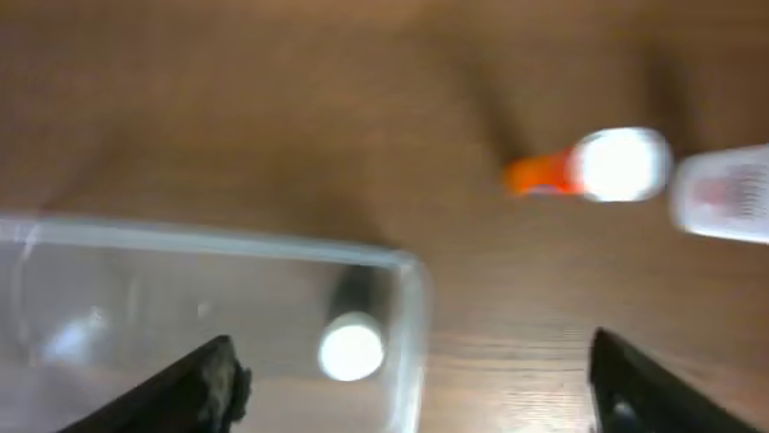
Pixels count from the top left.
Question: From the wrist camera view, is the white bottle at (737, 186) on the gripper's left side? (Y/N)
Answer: N

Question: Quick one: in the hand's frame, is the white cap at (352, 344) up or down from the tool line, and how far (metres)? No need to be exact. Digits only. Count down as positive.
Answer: 0.08

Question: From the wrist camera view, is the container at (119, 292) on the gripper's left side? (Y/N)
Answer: Y

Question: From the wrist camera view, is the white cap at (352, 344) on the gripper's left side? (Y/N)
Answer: Y

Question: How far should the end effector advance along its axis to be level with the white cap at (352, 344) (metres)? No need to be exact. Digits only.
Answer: 0.09

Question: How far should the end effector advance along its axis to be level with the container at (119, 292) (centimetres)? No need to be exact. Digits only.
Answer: 19

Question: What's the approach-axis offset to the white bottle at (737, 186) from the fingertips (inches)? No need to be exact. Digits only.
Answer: 7

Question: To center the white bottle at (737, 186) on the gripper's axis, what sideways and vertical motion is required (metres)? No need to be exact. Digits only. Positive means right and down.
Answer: [0.23, 0.03]

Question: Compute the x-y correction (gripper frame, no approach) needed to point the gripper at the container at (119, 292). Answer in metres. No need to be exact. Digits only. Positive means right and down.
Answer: [-0.22, 0.12]

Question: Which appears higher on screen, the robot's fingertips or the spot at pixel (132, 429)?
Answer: the robot's fingertips

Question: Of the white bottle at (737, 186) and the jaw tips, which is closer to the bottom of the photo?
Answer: the jaw tips

